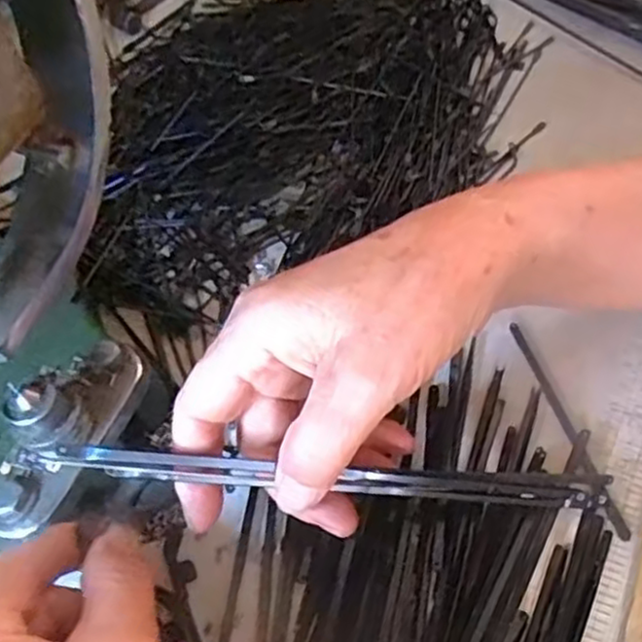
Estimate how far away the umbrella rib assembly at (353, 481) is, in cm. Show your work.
Edges: (27, 459), (594, 492)
Real span ≈ 19.4 cm
Span in pixels = sqrt((594 - 27)^2 + (492 - 459)^2) = 568 px
Focal length ≈ 720 px
Distance from the camera = focal length * real span / span in pixels = 720 * 19.4 / 568 = 24.6 cm
